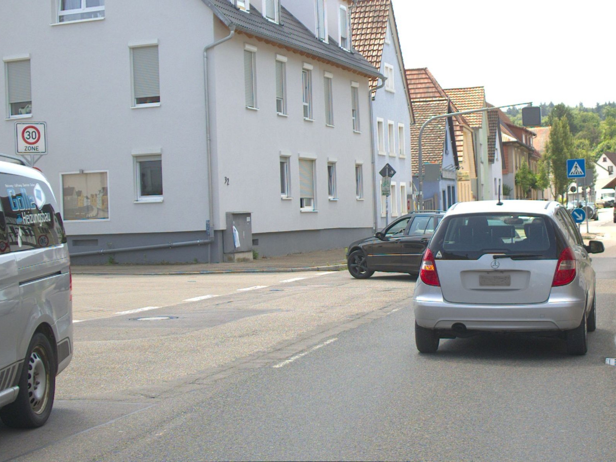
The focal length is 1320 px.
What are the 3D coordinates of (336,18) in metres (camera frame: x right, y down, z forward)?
(1.00, -7.44, 46.51)

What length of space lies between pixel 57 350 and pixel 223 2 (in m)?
27.7

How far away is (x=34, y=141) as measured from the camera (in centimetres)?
3646

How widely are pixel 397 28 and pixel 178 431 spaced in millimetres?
46200

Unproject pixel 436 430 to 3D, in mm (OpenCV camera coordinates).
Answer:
(886, 1372, 9136)

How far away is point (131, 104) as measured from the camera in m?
37.2

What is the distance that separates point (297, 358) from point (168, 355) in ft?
4.47

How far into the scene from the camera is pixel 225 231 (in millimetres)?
35873

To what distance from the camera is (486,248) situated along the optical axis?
13.1 m

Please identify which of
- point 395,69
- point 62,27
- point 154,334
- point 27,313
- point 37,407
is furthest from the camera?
point 395,69

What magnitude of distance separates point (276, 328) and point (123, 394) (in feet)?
19.6

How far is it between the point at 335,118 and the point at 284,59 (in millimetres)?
5471

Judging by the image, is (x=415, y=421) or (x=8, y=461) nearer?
(x=8, y=461)

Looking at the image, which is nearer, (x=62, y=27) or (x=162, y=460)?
(x=162, y=460)

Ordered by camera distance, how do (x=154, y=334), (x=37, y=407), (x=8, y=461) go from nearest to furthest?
(x=8, y=461) → (x=37, y=407) → (x=154, y=334)

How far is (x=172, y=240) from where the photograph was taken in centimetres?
3681

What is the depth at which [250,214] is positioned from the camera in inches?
1440

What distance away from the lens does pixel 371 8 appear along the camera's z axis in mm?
55129

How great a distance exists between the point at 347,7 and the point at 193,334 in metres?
33.5

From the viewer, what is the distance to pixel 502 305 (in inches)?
513

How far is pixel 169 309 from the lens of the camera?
20791 millimetres

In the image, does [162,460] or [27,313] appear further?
[27,313]

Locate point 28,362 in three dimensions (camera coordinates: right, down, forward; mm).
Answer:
(-1829, 857, 8638)
